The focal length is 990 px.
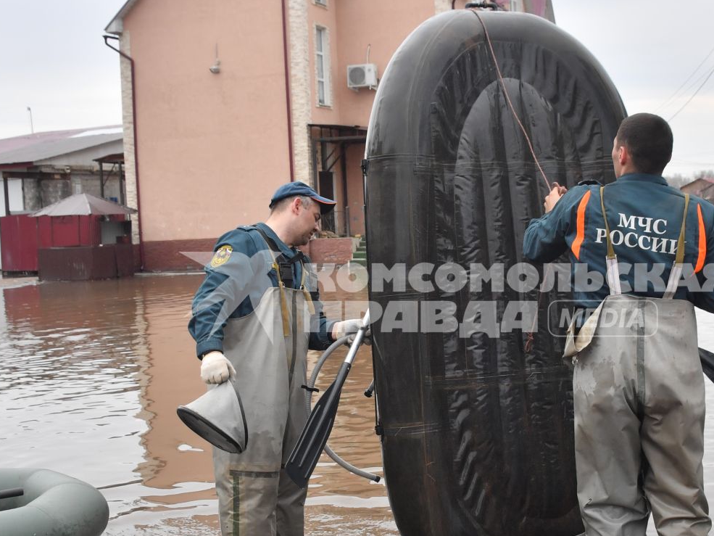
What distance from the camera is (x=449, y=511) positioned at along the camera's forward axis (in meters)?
4.19

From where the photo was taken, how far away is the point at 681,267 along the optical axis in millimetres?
3721

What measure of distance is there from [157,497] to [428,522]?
3.13 meters

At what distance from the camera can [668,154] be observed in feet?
12.7

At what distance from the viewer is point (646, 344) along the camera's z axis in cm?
364

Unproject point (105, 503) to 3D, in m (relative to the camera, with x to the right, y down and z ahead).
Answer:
(-1.36, 1.29, 5.53)

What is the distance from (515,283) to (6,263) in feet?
108

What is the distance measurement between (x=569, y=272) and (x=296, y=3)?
25962 millimetres

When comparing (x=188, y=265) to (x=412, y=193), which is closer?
(x=412, y=193)

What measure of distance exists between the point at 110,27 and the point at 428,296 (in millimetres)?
29797

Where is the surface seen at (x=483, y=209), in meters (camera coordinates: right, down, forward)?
(0.56, -0.26, 4.37)

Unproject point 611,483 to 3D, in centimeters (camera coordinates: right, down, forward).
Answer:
(98, 83, 373)

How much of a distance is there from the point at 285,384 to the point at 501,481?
1.11 meters

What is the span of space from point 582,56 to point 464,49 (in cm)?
62

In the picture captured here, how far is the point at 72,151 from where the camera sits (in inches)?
1562

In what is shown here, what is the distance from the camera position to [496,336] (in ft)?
14.3

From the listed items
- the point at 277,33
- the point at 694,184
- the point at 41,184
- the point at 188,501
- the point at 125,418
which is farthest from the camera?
the point at 694,184

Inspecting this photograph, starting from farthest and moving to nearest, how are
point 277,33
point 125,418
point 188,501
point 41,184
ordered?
point 41,184 > point 277,33 > point 125,418 > point 188,501

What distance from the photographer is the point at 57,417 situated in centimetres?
969

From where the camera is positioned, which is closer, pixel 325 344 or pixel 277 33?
pixel 325 344

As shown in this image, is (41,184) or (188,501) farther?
(41,184)

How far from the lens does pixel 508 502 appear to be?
433 centimetres

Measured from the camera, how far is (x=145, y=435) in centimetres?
869
